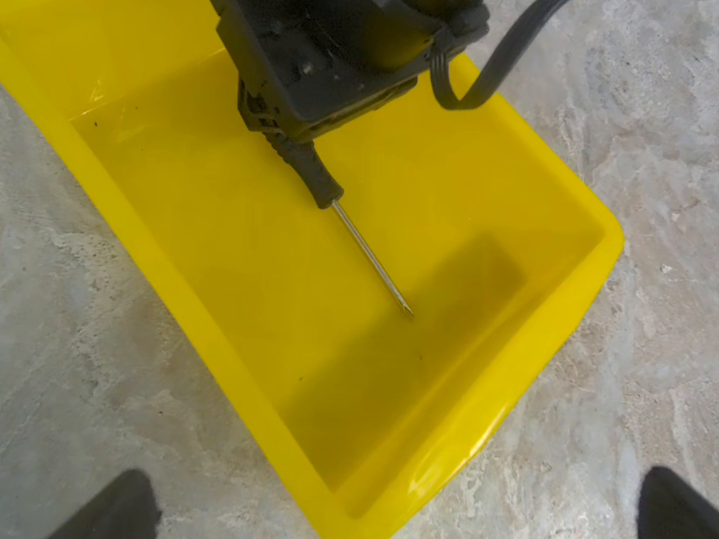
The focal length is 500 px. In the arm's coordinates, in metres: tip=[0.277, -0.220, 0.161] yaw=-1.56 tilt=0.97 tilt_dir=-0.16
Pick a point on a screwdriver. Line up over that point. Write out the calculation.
Screwdriver: pixel (330, 196)
Spot straight below the gripper: (335, 493)
Offset right in the picture ≈ -0.002 m
Offset up in the picture ≈ 0.131 m
Picture right, in the arm's axes = (cos(yaw), sin(yaw)) = (cos(-1.56), sin(-1.56)) = (0.011, -1.000)
Picture up, in the arm's axes = (-sin(yaw), cos(yaw)) = (1.000, 0.011)
Move = offset right × picture right + offset up × picture up = -0.002 × (0.011, -1.000) + 0.131 × (1.000, 0.011) = (0.131, 0.003) m
Goal = tip + move = (0.277, -0.220) + (0.131, 0.003) = (0.408, -0.217) m
Length of the move = √(0.131² + 0.003²) = 0.131 m
Lined up before the move (within 0.02 m)? 0.131 ≥ 0.02, so no
